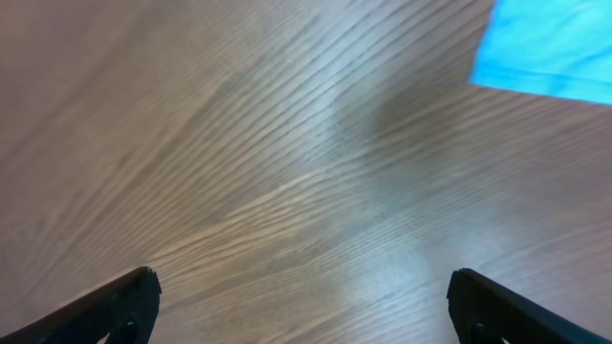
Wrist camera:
Q: Robot, how far forward along the tool axis is the cloth seen at (545, 53) from your fingertips?
A) 77mm
B) 121mm
C) 49mm
D) 190mm
A: D
Q: Left or right of the gripper: the cloth seen at (545, 53)?
A) right
B) left
A: A
Q: How much do I need to move up or down, in my own frame, to center the gripper on the cloth seen at (545, 53)?
A) 54mm up
B) 54mm down
A: A
